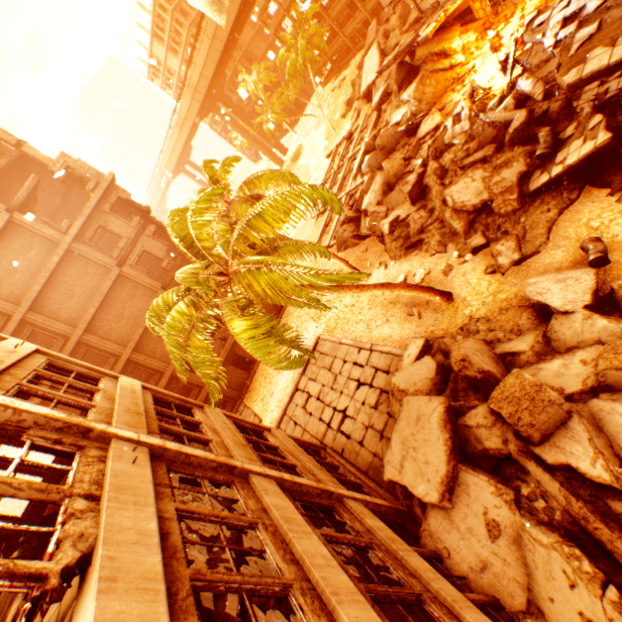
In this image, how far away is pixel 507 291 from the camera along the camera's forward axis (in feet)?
37.9

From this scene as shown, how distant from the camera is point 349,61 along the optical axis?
51.4 m

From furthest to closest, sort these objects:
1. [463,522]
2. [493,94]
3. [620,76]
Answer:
1. [493,94]
2. [620,76]
3. [463,522]

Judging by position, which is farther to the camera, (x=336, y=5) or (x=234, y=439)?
(x=336, y=5)

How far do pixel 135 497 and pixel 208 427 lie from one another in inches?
210

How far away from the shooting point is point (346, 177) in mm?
29903

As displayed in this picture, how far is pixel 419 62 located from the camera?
2137 centimetres

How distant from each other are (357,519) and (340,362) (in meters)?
9.65

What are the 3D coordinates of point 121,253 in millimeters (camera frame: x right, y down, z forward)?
(-12951, -3945, 21562)

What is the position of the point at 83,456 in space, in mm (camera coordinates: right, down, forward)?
(-3751, 2397, 5206)

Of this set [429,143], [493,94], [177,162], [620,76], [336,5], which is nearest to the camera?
[620,76]

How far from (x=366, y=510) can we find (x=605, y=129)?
13.2m

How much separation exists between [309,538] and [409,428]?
16.3 ft

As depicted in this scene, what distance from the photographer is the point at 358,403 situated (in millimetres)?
14746

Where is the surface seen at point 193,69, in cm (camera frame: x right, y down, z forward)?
(-1721, -3534, 4638)

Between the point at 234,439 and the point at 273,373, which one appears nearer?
the point at 234,439

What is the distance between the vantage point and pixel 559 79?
30.0ft

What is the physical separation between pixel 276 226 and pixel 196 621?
28.9 feet

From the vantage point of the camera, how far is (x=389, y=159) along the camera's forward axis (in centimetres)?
2101

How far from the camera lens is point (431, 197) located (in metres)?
16.0

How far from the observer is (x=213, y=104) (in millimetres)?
57596

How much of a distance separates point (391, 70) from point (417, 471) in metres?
30.6

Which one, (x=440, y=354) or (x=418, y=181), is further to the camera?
(x=418, y=181)
